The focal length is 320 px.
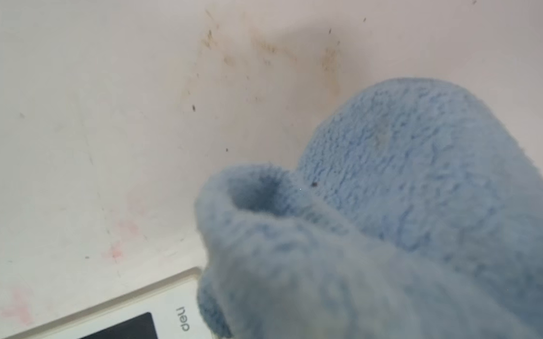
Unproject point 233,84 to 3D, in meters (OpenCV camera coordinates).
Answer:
(-0.019, -0.042, 0.171)

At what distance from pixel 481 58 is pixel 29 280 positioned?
0.853ft

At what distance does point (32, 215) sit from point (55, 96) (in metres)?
0.057

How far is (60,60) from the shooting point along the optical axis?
0.554ft

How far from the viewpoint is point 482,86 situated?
0.173 metres

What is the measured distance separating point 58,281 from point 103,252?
2.5 centimetres

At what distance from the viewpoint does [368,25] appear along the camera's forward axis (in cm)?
17.2

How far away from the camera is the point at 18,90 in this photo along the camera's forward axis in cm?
16.8

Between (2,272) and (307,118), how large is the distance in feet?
0.553

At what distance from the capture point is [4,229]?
0.167 metres

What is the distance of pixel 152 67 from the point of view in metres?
0.170

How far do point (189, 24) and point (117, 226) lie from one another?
0.342 feet

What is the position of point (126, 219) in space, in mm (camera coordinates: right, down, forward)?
(-73, 23, 168)

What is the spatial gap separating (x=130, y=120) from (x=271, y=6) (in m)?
0.093

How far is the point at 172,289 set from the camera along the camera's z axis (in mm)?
168

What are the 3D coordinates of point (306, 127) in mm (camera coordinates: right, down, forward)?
(19, -21, 171)

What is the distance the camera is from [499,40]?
17.4cm

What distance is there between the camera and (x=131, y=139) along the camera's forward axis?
6.65 inches
